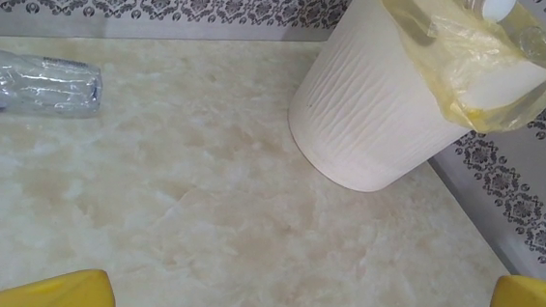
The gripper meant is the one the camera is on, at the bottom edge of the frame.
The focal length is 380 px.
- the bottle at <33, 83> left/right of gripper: Left
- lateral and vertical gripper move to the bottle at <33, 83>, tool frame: 10.8 inches to the left and 1.3 inches down
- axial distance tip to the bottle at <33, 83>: 12.1 inches
